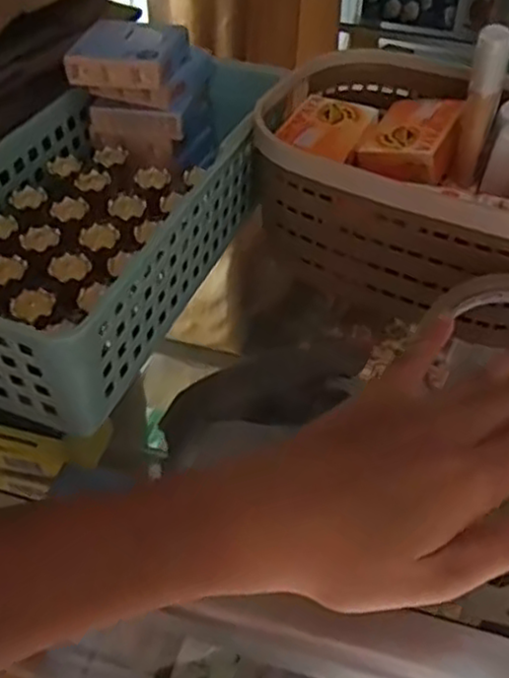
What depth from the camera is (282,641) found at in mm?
321

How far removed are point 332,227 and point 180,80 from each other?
0.15 m

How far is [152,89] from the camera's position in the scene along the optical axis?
1.474 feet

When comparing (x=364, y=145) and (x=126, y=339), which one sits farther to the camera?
(x=364, y=145)

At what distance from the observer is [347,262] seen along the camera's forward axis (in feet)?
1.41

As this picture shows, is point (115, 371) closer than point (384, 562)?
No

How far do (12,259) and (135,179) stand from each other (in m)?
0.10

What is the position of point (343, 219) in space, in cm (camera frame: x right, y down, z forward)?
(5.1, -7.0, 41.0)

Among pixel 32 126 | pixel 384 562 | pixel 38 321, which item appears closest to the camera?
pixel 384 562

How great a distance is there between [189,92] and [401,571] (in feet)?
1.12

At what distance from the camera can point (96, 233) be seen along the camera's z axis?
406 mm

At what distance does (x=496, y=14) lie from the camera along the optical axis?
160.7 centimetres

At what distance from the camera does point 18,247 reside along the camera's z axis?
39.2 centimetres

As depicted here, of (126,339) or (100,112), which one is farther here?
(100,112)

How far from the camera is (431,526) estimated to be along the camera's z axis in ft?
0.82

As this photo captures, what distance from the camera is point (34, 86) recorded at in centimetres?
48.5

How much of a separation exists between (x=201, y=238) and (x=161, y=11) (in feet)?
2.63

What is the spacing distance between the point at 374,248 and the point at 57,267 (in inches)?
7.02

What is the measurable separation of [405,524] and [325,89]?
0.34 metres

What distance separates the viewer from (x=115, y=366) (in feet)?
1.22

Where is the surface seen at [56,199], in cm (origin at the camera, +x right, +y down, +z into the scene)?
(-12.0, -8.5, 42.8)

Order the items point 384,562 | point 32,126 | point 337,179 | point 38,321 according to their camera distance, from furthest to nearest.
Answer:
point 32,126 → point 337,179 → point 38,321 → point 384,562

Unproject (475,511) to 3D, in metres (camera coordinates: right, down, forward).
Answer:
(0.078, 0.061, 0.255)
